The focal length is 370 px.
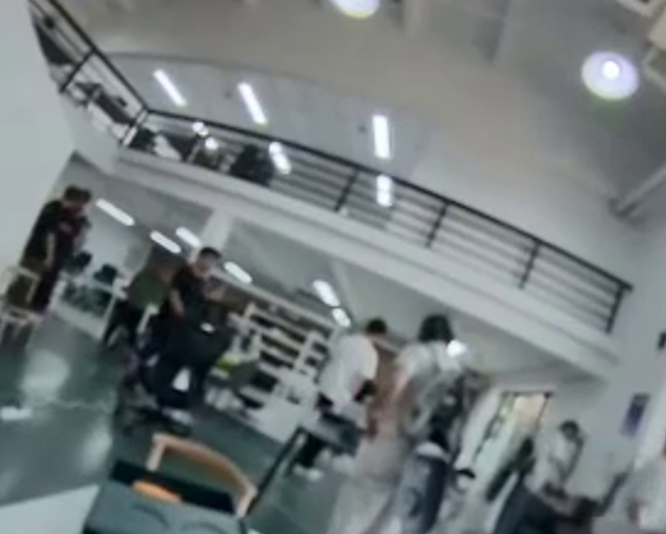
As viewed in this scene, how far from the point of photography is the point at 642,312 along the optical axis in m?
3.410

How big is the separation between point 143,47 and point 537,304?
7.861 metres

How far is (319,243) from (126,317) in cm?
315.7

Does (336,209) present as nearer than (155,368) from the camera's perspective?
No

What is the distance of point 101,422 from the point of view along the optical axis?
90.25 inches

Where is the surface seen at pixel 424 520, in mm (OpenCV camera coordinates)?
(444, 1197, 1449)

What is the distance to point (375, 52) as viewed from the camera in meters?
5.403

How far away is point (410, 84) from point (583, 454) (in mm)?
5285

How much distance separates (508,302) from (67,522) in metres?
4.178

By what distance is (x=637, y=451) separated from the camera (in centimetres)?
238.3

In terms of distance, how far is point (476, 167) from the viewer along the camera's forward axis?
473.1 cm

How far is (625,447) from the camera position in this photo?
8.478 feet

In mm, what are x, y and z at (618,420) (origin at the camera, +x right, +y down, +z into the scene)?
(2930, 1414, 2924)

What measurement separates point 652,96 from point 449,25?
288.6 cm

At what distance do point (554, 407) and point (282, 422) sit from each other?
153.14 inches

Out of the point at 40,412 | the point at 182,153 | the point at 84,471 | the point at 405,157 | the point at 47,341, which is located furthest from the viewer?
the point at 405,157

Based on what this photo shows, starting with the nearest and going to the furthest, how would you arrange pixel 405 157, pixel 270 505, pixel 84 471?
1. pixel 84 471
2. pixel 270 505
3. pixel 405 157

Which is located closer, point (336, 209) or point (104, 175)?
point (336, 209)

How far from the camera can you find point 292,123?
26.224 ft

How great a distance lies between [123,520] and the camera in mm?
366

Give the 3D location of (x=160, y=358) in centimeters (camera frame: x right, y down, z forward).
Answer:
(-124.0, 61.1, 244.0)

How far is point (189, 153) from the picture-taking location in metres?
5.739

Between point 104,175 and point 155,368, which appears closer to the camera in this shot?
point 155,368
